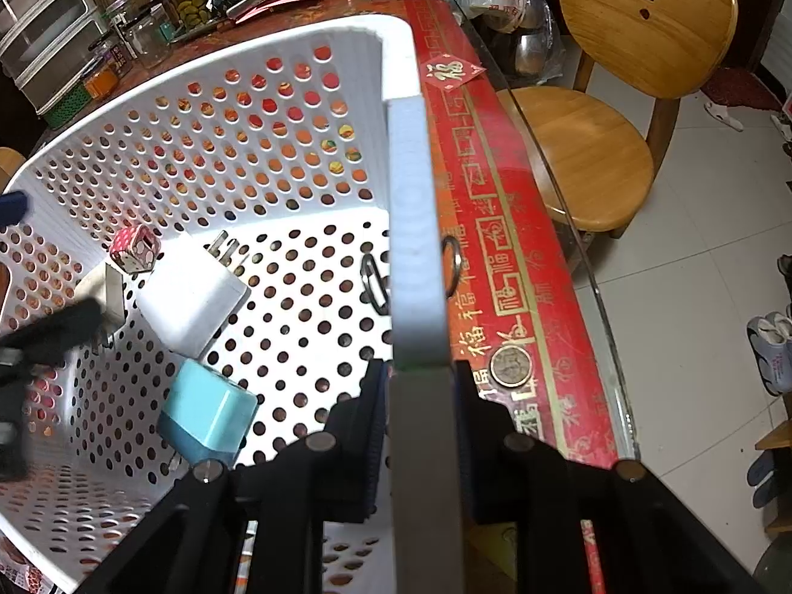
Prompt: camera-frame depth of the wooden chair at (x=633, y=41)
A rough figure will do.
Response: 0.64 m

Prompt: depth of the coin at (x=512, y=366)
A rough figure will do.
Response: 0.19 m

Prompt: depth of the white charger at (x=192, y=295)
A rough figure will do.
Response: 0.20 m

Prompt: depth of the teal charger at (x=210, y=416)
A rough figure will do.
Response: 0.17 m

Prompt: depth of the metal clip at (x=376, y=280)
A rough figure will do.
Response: 0.22 m

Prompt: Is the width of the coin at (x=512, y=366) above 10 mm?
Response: yep

